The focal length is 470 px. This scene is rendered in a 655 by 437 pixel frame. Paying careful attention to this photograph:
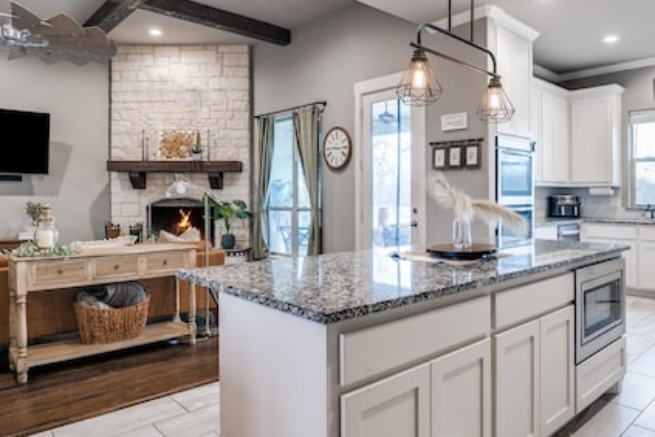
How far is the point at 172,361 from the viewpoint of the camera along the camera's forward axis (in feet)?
11.7

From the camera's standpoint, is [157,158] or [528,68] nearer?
[528,68]

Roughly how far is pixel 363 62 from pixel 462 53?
116 centimetres

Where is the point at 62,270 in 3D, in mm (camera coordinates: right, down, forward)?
(-1735, 336, 3395)

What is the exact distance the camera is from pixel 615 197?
214 inches

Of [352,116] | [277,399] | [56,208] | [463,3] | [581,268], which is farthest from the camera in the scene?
[56,208]

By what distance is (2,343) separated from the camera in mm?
3557

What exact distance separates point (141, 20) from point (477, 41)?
389cm

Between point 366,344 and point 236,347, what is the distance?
0.54 meters

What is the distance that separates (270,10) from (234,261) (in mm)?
3054

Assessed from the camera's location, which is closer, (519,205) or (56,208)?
(519,205)

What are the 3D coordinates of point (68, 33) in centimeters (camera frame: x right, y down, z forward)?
(-214, -157, 418)

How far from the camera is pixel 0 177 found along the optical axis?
20.1 ft

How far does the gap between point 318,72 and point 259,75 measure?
124 centimetres

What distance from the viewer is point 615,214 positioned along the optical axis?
17.8ft

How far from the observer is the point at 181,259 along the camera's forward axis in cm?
390

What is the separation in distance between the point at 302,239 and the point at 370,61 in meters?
2.21

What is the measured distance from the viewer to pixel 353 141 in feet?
15.7

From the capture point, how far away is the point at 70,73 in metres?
6.46

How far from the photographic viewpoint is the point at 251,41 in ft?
20.4

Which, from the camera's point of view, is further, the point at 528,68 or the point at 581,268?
the point at 528,68

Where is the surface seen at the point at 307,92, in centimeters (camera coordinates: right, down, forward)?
(-21, -148, 545)

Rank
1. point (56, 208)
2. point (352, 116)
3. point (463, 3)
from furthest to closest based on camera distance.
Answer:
point (56, 208), point (352, 116), point (463, 3)
